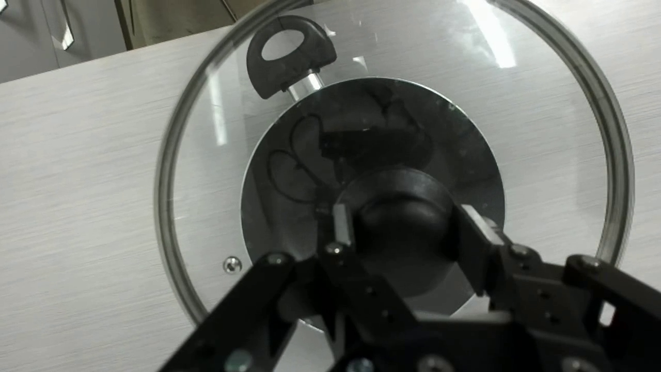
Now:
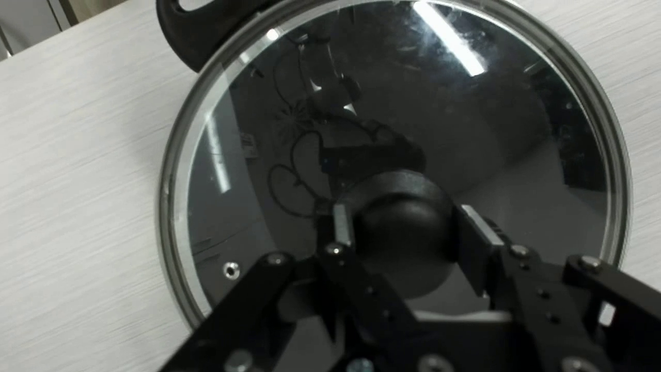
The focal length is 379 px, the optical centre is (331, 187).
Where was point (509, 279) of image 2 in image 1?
on the gripper
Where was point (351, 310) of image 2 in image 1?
on the gripper
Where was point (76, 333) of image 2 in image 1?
[129, 263]
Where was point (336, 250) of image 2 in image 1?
on the gripper
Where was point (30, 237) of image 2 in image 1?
[108, 187]
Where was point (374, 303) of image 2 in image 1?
on the gripper
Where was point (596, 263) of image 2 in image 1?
on the gripper
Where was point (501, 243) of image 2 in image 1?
on the gripper
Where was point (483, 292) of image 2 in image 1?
on the gripper
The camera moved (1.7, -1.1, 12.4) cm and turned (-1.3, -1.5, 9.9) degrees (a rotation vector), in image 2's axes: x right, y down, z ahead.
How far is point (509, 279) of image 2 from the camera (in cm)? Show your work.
Same point in image 1: it moves with the camera, so can't triangulate
Depth ≈ 10.9 cm
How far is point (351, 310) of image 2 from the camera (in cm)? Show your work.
Same point in image 1: it moves with the camera, so can't triangulate
Depth ≈ 9.5 cm
